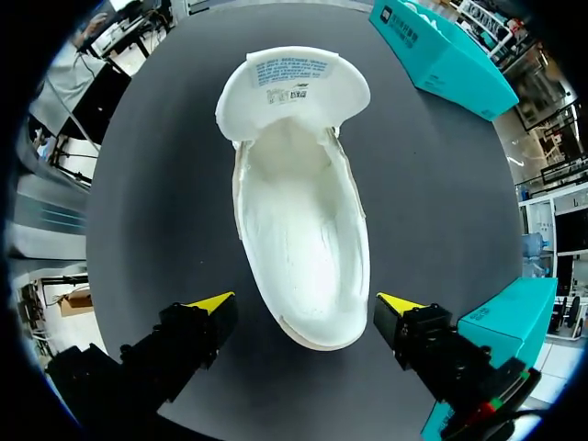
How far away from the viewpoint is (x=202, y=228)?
0.668ft

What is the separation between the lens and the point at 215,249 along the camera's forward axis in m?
0.202

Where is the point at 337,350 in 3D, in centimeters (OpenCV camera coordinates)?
(3.8, 15.3, 20.0)

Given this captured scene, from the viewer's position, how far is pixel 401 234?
0.223m

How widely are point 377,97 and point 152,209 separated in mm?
374

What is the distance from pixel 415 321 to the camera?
0.064 m

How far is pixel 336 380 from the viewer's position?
19.5cm

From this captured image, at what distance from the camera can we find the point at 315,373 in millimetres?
194

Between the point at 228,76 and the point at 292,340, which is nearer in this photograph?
the point at 292,340

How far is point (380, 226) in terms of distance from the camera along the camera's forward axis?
222 millimetres

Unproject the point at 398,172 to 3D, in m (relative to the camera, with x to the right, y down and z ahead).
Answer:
(0.123, -0.073, 0.233)

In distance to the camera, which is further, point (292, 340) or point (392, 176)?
point (392, 176)

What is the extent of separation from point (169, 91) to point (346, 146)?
0.340m

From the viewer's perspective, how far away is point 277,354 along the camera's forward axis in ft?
0.638

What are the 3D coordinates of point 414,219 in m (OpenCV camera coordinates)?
(0.143, -0.010, 0.227)

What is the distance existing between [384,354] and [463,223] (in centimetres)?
23.2

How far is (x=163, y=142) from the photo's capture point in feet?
0.691

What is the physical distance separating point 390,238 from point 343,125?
6.38 inches

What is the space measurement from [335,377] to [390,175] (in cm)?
27.6

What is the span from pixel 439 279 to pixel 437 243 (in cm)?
5.3
